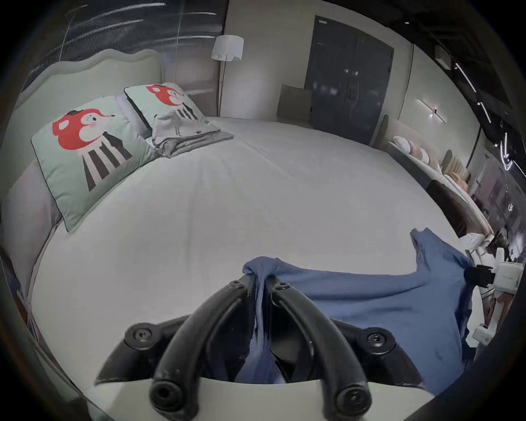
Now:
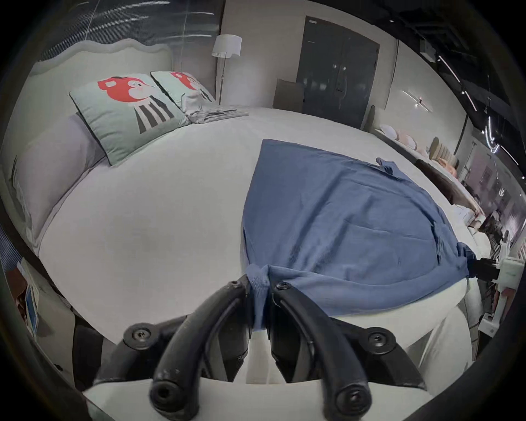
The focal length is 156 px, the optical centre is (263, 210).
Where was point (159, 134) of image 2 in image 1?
[114, 183]
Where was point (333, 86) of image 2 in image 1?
[345, 92]
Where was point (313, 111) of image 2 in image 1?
[321, 120]
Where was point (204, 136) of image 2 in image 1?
[155, 191]
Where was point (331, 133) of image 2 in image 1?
[335, 165]
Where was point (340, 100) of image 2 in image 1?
[351, 108]
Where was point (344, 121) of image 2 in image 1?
[354, 131]
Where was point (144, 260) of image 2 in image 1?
out of view
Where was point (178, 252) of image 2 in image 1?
out of view
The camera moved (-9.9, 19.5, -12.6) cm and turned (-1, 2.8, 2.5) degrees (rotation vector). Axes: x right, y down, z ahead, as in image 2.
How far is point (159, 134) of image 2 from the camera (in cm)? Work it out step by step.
Match in image 1: (114, 183)
Lens distortion: too large to triangulate
Depth ≈ 41.8 cm
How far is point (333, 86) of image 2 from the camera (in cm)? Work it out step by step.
Match in image 1: (345, 92)
Lens distortion: too large to triangulate
Depth ≈ 197.4 cm
